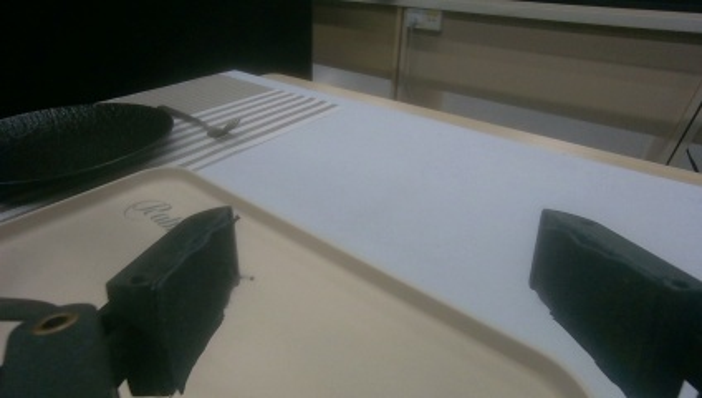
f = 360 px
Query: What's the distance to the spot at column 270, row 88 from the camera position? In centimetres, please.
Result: 59.6
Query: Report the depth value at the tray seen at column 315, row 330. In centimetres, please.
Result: 20.7
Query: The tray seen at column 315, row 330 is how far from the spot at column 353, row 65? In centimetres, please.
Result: 169.8
